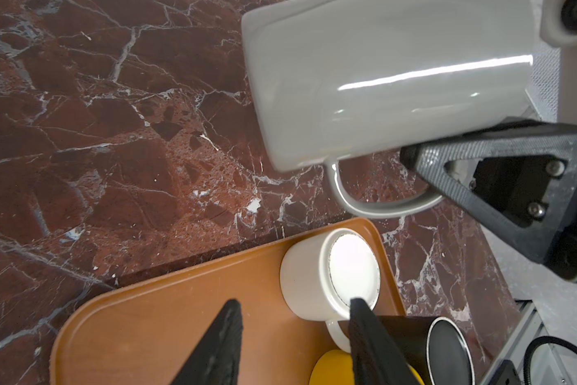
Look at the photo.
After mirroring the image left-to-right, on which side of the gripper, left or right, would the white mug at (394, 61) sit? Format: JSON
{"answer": "left"}
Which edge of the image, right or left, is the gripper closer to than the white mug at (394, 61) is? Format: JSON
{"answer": "left"}
